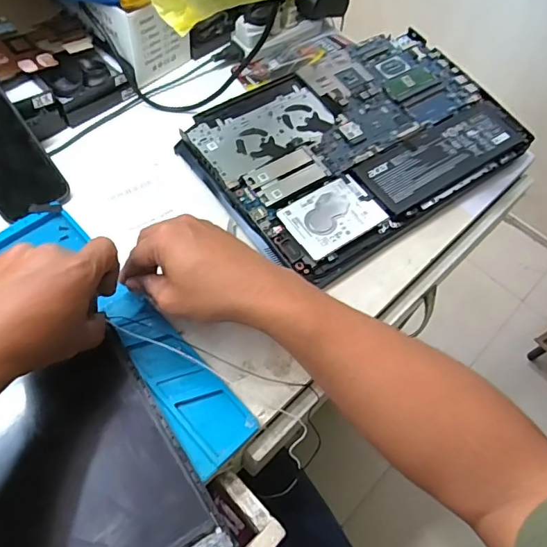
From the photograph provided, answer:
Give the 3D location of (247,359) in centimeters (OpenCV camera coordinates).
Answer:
(-2.4, 8.1, 42.8)

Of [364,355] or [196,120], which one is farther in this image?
[196,120]

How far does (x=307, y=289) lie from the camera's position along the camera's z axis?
1.195ft

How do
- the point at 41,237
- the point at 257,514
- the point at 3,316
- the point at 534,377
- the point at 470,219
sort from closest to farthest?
the point at 3,316, the point at 257,514, the point at 41,237, the point at 470,219, the point at 534,377

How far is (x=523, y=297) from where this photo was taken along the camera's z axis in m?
1.409

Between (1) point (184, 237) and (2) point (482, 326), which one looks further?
(2) point (482, 326)

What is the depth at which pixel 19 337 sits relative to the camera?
0.296 meters

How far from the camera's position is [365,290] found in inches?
18.67

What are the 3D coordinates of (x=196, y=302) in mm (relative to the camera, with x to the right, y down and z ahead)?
(-60, 22, 355)

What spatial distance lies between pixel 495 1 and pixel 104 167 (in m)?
1.216

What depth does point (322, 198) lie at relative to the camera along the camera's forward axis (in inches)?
19.61

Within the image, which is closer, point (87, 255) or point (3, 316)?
point (3, 316)

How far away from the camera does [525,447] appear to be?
0.321 metres

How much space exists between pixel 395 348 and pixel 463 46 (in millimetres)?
1312

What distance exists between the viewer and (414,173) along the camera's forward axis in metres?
0.526

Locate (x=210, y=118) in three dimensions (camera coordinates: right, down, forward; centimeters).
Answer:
(-7.5, -18.4, 55.5)

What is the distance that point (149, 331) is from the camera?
0.422 metres

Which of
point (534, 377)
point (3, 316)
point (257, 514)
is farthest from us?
point (534, 377)

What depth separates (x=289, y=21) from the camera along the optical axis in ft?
2.157

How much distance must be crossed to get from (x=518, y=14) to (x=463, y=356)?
2.966 feet

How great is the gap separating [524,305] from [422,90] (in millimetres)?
1038

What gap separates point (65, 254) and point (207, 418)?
179 mm

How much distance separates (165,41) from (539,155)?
1.181 meters
